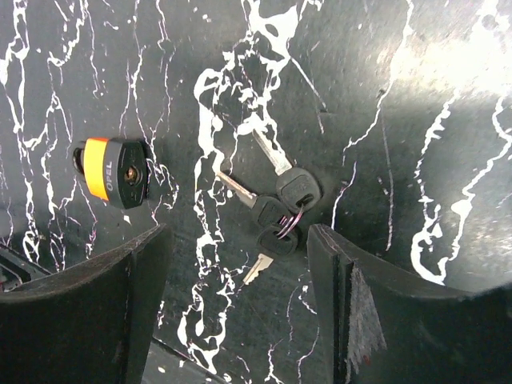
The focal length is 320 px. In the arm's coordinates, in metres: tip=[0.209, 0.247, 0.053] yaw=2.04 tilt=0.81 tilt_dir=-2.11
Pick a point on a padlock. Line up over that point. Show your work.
Padlock: pixel (113, 167)
Where the gripper would land: (272, 211)
Gap right in the picture ≈ -0.102 m
Gap up in the picture ≈ 0.022 m
Picture right, in the arm's axes = (cos(yaw), sin(yaw)) = (cos(2.04), sin(2.04)) = (-0.452, 0.892)
Picture up, in the arm's axes = (-sin(yaw), cos(yaw)) = (-0.892, -0.452)
Move = gap right * picture right + gap up * picture up = -0.102 * (-0.452, 0.892) + 0.022 * (-0.892, -0.452) = (0.026, -0.101) m
Target = tip + move = (0.209, 0.247) + (0.026, -0.101) = (0.235, 0.146) m
Distance to move = sqrt(0.026^2 + (-0.101)^2) = 0.104 m
Lined up before moving (within 0.02 m)? 0.104 >= 0.02, so no
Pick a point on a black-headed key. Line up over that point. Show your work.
Black-headed key: pixel (298, 187)
Where the gripper would land: (272, 211)
Gap right in the picture ≈ 0.015 m
Gap up in the picture ≈ 0.016 m
Picture right, in the arm's axes = (cos(yaw), sin(yaw)) = (cos(2.04), sin(2.04)) = (-0.452, 0.892)
Picture up, in the arm's axes = (-sin(yaw), cos(yaw)) = (-0.892, -0.452)
Move = gap right * picture right + gap up * picture up = 0.015 * (-0.452, 0.892) + 0.016 * (-0.892, -0.452) = (-0.021, 0.006) m
Target = tip + move = (0.209, 0.247) + (-0.021, 0.006) = (0.188, 0.253) m
Distance to move = sqrt((-0.021)^2 + 0.006^2) = 0.022 m
Lined up before moving (within 0.02 m)? 0.022 >= 0.02, so no
